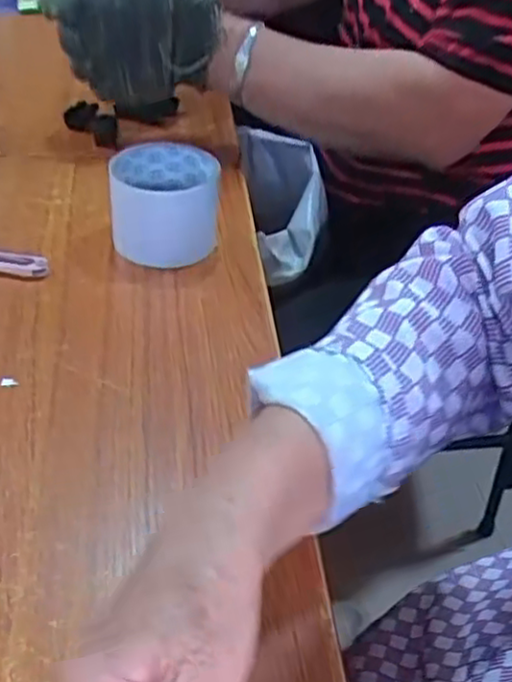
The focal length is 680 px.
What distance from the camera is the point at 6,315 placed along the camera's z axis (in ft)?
1.62

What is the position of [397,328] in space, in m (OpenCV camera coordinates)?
(0.062, -0.002, 0.323)

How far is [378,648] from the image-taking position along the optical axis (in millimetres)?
405

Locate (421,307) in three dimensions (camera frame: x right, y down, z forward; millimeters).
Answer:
(74, -11, 330)

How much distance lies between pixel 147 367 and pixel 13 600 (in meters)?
0.19

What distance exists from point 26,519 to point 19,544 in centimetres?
1.7

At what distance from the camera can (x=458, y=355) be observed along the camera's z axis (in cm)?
33.0

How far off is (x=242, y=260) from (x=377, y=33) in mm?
319

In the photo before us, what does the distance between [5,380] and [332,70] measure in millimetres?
402

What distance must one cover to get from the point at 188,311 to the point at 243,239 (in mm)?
123

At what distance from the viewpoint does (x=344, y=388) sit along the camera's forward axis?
0.29m

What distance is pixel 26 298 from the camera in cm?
51.1

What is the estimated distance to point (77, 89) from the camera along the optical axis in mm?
789

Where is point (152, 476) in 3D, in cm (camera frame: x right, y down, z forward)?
(-6.1, 8.1, 39.1)

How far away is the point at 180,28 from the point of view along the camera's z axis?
0.65m

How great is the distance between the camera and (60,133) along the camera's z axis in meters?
0.72

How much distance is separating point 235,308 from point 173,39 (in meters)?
0.26

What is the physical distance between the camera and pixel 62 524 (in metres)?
0.35
